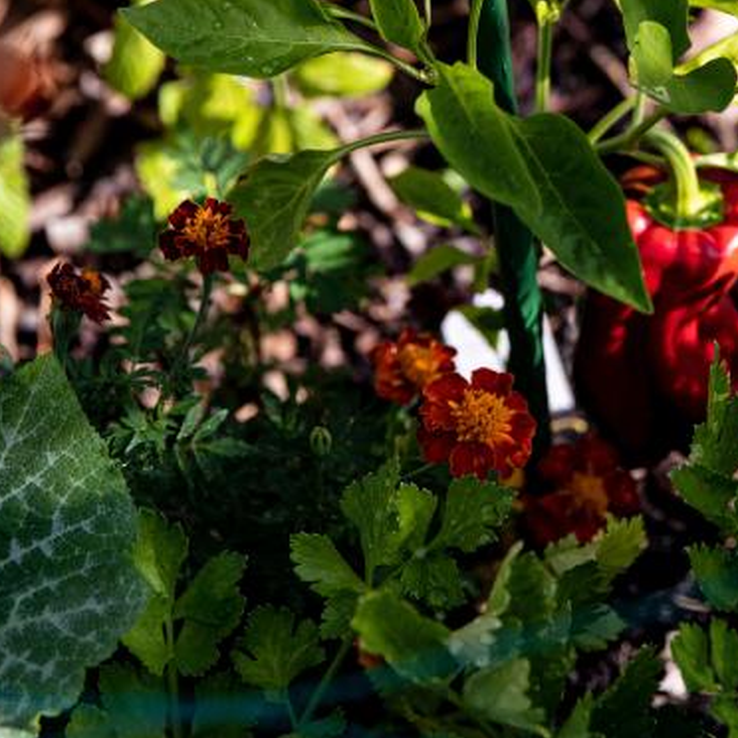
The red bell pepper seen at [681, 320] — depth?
78.5 cm.

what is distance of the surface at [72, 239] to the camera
99.8 cm.

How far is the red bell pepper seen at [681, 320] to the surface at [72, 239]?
35.1 cm.

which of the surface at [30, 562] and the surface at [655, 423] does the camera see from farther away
The surface at [655, 423].

